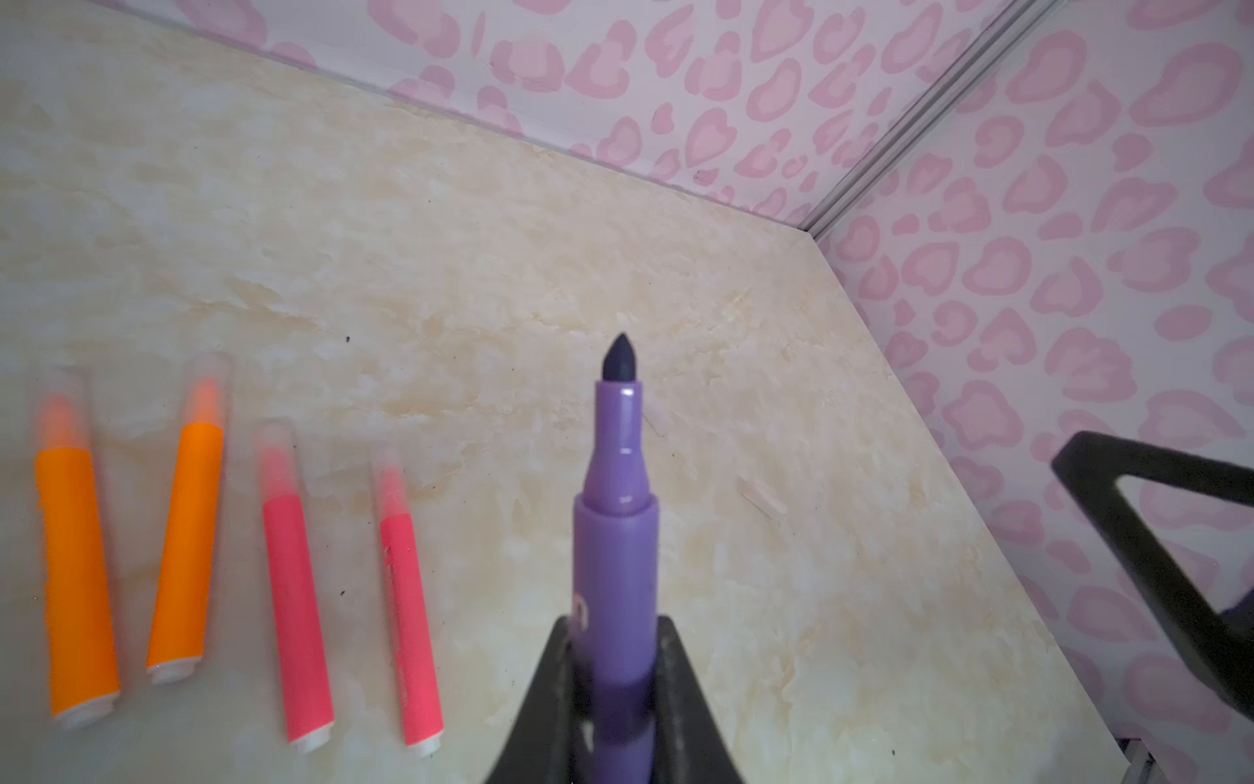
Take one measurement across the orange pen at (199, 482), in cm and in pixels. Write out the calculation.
True size ≈ 14.2 cm
Opposite edges: (172, 681), (217, 354)
Size in pixels = √((217 − 172)² + (681 − 354)²) = 330 px
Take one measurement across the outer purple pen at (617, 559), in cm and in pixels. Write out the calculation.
True size ≈ 1.4 cm
Opposite edges: (574, 558), (658, 560)
Size in pixels = √((658 − 574)² + (560 − 558)²) = 84 px
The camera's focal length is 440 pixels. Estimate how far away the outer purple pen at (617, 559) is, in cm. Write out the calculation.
Distance = focal length × true size ÷ size in pixels = 440 × 1.4 ÷ 84 = 7.3 cm
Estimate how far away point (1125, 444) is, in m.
0.135
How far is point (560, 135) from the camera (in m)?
0.516
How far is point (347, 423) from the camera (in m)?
0.246
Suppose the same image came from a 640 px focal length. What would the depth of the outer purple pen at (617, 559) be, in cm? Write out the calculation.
Distance = focal length × true size ÷ size in pixels = 640 × 1.4 ÷ 84 = 10.7 cm
